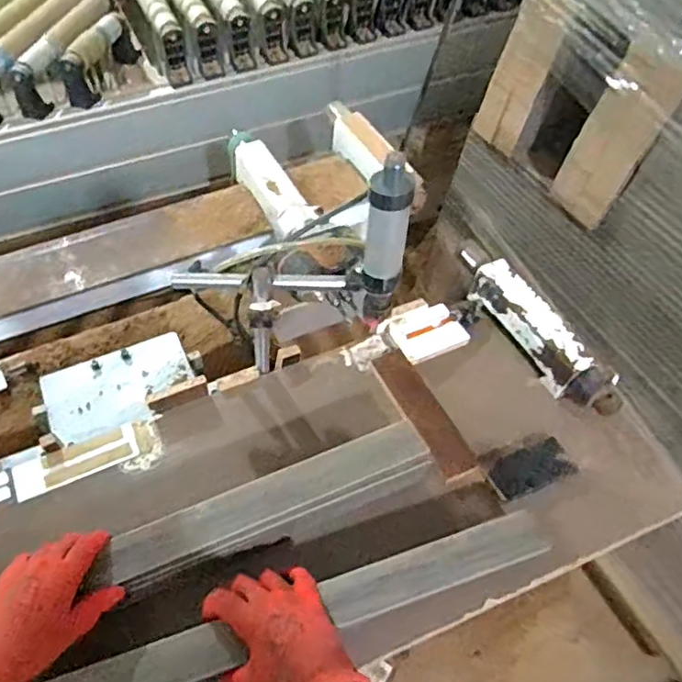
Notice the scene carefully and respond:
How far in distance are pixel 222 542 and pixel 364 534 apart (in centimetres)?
19.4

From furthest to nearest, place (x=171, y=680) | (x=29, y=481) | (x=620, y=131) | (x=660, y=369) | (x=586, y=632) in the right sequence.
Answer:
(x=586, y=632), (x=660, y=369), (x=620, y=131), (x=29, y=481), (x=171, y=680)

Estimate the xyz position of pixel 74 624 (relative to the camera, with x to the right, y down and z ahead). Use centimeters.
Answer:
(-24.4, 25.9, 47.8)

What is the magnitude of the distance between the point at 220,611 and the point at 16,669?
185 mm

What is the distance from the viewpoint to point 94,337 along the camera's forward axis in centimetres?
112.0

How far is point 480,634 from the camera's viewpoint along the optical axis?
1376 mm

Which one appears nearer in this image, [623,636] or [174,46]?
[174,46]

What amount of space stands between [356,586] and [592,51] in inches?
39.88

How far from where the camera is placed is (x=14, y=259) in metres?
0.891

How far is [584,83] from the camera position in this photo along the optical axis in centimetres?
115.1

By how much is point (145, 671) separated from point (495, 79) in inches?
50.03

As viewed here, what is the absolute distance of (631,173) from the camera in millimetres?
1115

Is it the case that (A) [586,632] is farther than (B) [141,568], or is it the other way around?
(A) [586,632]

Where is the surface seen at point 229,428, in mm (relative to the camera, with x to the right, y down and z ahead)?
(-154, 117, 741)

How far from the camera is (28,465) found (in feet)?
2.219

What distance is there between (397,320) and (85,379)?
1.573ft

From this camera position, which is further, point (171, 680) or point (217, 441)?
point (217, 441)

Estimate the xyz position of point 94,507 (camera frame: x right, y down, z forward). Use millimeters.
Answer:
(-306, 205, 654)

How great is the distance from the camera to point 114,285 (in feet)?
3.008

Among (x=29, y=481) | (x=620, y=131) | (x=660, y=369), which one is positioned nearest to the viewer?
(x=29, y=481)

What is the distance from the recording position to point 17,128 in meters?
1.161

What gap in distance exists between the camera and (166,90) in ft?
4.196

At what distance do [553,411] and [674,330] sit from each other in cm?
49.9
